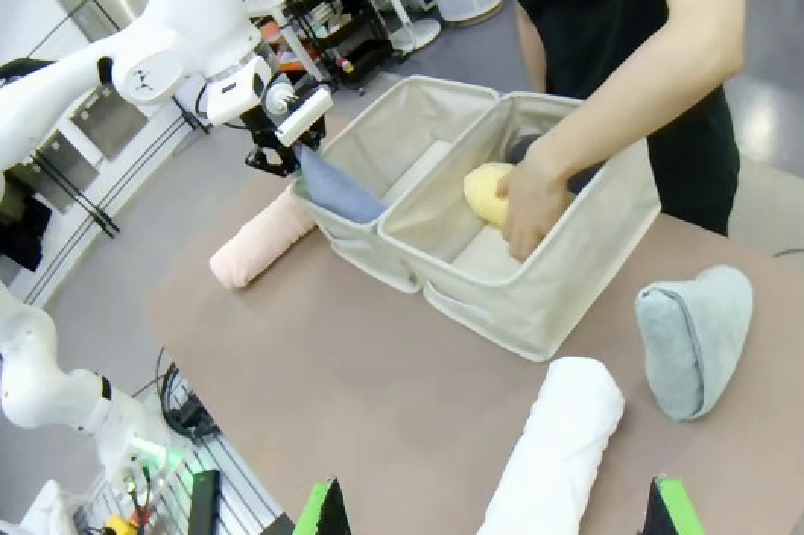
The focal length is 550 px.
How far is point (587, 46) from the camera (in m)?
0.693
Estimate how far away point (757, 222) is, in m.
1.660
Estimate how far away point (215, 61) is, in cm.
51.5
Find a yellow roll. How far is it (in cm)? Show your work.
Location: (482, 180)
Edge pixels: (483, 217), (489, 163)
Apparent span = sqrt((489 - 483)^2 + (217 - 163)^2) = 54 px
True span ≈ 7.4 cm
Distance = focal length * true span / apparent span = 550 * 7.4 / 54 = 75.4 cm
